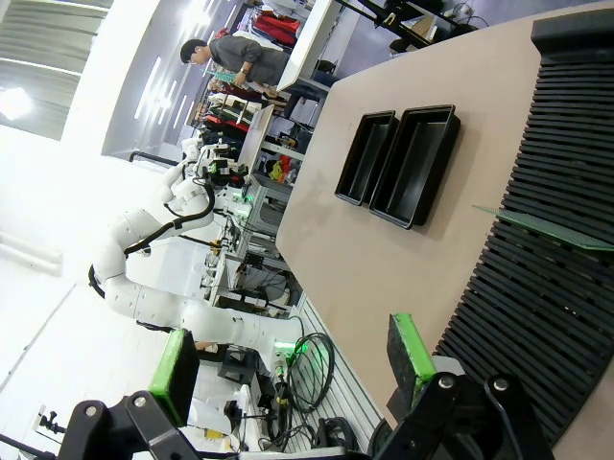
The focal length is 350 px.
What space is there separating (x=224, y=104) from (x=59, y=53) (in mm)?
2234

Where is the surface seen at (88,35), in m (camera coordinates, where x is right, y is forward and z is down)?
(-2.584, 3.010, -2.365)

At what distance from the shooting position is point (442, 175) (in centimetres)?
46.8

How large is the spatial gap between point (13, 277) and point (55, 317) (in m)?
0.938

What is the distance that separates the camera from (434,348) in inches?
15.40

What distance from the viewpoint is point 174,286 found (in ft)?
8.537

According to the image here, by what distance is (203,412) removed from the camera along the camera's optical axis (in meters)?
1.067

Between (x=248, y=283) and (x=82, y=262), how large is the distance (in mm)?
2433

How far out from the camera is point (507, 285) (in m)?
0.298

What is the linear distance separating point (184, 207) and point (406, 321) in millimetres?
1094

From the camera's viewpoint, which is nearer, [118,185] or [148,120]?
[118,185]

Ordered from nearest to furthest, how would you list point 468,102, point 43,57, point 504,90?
point 504,90 < point 468,102 < point 43,57

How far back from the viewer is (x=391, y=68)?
2.356 feet

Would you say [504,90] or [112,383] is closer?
[504,90]

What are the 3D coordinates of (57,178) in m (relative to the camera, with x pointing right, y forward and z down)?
(-3.114, 3.476, -0.719)

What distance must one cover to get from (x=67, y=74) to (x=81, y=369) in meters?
3.338

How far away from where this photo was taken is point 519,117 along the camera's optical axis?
350 mm

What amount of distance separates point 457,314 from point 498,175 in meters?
0.172

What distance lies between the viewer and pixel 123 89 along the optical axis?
354.7 centimetres

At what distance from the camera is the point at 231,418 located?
4.042 ft

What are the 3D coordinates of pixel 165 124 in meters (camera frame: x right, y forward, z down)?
(-2.806, 6.194, -2.214)

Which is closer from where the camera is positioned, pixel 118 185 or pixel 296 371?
pixel 296 371

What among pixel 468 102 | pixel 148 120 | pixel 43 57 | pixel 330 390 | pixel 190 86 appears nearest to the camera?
pixel 468 102
